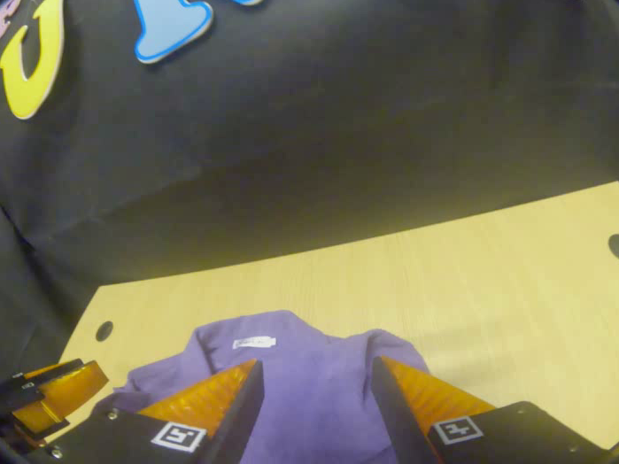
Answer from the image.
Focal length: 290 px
Question: Would the surface at 191,61 be farther from the viewpoint than the surface at 459,245?
Answer: No

Question: How far back from the lens is the surface at 149,90? Reply in plain English.
Answer: The surface at 149,90 sits 0.260 m from the camera.

Question: Distance of the surface at 283,53 from the lens? Reply in plain English.
Answer: Relative to the camera, the surface at 283,53 sits at a depth of 0.231 m.

Question: the surface at 269,387 vs the surface at 107,113, which is further away
Reply in plain English.
Answer: Out of the surface at 269,387 and the surface at 107,113, the one further from the camera is the surface at 107,113.

Question: Say the depth of the surface at 334,43. Reply in plain English.
Answer: The camera sees the surface at 334,43 at a depth of 0.221 m.

Question: Give an estimate of the distance between the surface at 459,245 and the surface at 283,53. Reply in plain English.
Answer: The estimated distance from the surface at 283,53 to the surface at 459,245 is 0.331 m.

